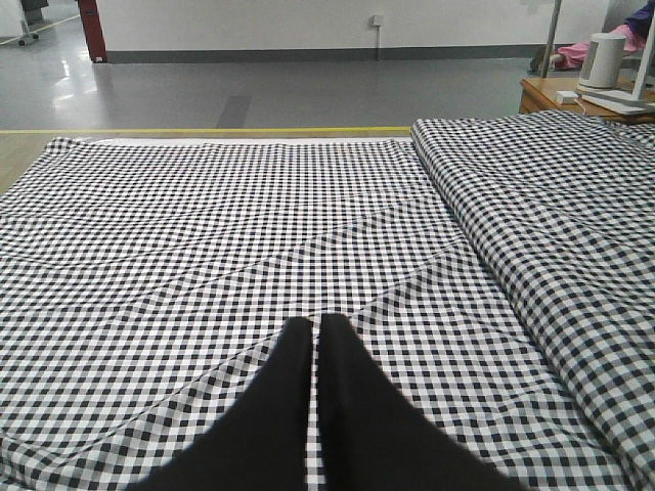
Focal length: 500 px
What's your best estimate of how long the white cylinder at 601,67 is (centimetres)? Round it. Write numbers in words.

Nineteen centimetres

